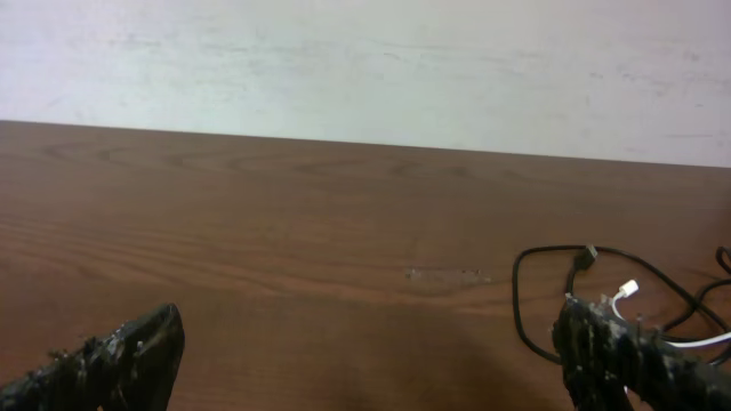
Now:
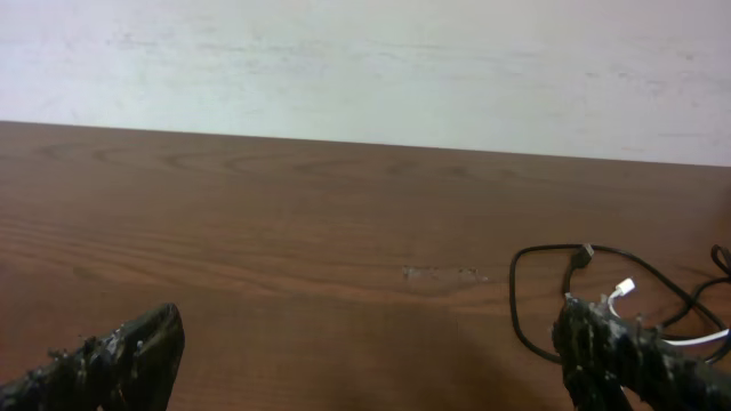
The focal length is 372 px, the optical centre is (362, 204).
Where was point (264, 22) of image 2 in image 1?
[267, 22]
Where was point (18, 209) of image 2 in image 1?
[22, 208]
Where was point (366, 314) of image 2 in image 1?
[368, 314]
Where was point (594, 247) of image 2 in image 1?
[597, 248]
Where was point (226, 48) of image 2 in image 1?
[229, 48]
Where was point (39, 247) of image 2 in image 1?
[42, 246]
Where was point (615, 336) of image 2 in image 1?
on the gripper
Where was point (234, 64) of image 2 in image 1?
[237, 64]
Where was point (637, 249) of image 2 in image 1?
[641, 250]
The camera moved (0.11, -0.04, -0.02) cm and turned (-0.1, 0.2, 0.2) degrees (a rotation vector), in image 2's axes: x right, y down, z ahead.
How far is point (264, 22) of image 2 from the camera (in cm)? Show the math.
Match in image 1: (267, 22)
Lens distortion: small
Without the rotation = (267, 22) rotated by (0.1, -0.2, -0.2) degrees = (265, 21)
Disparity in x = 265 - 264 = 1 px, too small to triangulate
Depth by eye ~ 53.9 cm
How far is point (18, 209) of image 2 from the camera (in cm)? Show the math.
Match in image 1: (22, 208)
Lens distortion: small
Without the rotation = (22, 208) rotated by (0.1, -0.2, -0.2) degrees = (20, 209)
Disparity in x = 20 - 18 = 2 px, too small to triangulate
Depth by eye ~ 42.2 cm
